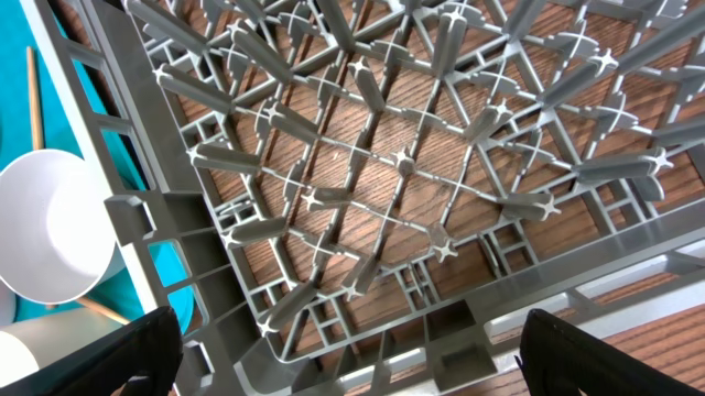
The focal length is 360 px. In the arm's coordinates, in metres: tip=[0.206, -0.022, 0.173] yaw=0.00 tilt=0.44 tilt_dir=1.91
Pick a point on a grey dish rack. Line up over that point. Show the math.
Grey dish rack: at (145, 50)
Spot straight below the gripper: (386, 237)
Gap right in the image ≈ -0.200 m
Gap up in the image ≈ 0.151 m
Image right, in the arm's axes = (cos(yaw), sin(yaw)) = (cos(0.00), sin(0.00)) = (1.000, 0.000)
Image up, in the arm's axes = (-sin(yaw), cos(yaw)) = (0.000, 1.000)
Move = gap right × image right + gap up × image up = -0.200 × (1.000, 0.000) + 0.151 × (0.000, 1.000) = (-0.200, 0.151) m
Target = tip + move = (0.206, -0.022) + (-0.200, 0.151) = (0.006, 0.129) m
Length of the move = √((-0.200)² + 0.151²) = 0.251 m
Lined up before the move (within 0.02 m)? 0.251 ≥ 0.02, so no
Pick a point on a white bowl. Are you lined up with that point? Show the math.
White bowl: at (57, 234)
Spot straight below the gripper: (386, 237)
Gap right in the image ≈ -0.292 m
Gap up in the image ≈ -0.007 m
Image right, in the arm's axes = (cos(yaw), sin(yaw)) = (cos(0.00), sin(0.00)) = (1.000, 0.000)
Image up, in the arm's axes = (-sin(yaw), cos(yaw)) = (0.000, 1.000)
Move = gap right × image right + gap up × image up = -0.292 × (1.000, 0.000) + (-0.007) × (0.000, 1.000) = (-0.292, -0.007) m
Target = tip + move = (0.206, -0.022) + (-0.292, -0.007) = (-0.086, -0.029) m
Length of the move = √((-0.292)² + (-0.007)²) = 0.292 m
Lined up (within 0.02 m)? 0.292 ≥ 0.02, so no
